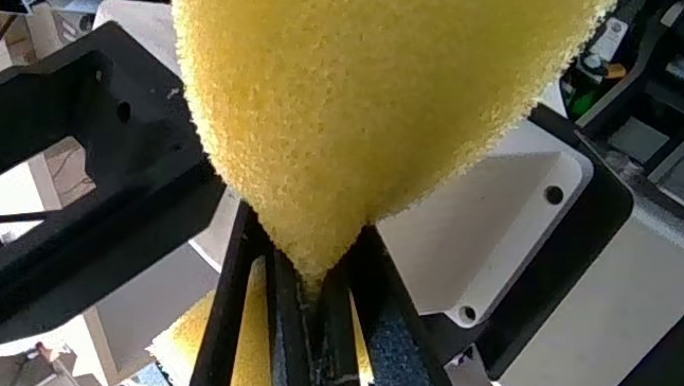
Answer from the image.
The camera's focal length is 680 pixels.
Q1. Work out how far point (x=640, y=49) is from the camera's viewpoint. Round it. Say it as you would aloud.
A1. One hundred ten centimetres.

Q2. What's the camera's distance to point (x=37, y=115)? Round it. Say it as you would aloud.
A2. Twenty-six centimetres.

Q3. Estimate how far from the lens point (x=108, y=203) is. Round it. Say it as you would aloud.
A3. Twenty-one centimetres.

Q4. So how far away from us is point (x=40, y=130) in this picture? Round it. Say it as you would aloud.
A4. Twenty-seven centimetres.

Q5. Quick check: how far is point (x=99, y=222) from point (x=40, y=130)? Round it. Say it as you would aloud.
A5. Eight centimetres.

